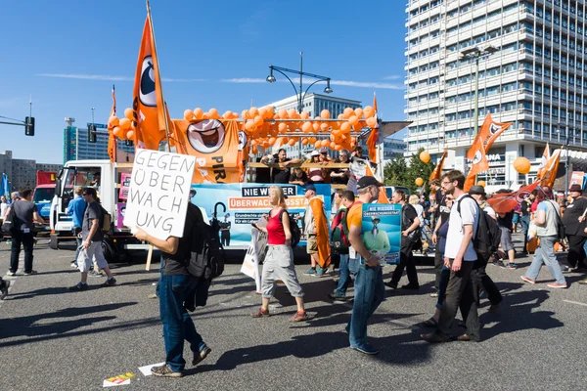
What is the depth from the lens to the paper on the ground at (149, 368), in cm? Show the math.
Edge pixels: (138, 369), (164, 362)
Actual size across the view ≈ 25.4 cm
Apparent size = √((164 - 138)² + (369 - 362)²) = 27 px
Focal length ≈ 460 px
Depth = focal length × actual size / apparent size = 460 × 25.4 / 27 = 432.7 cm
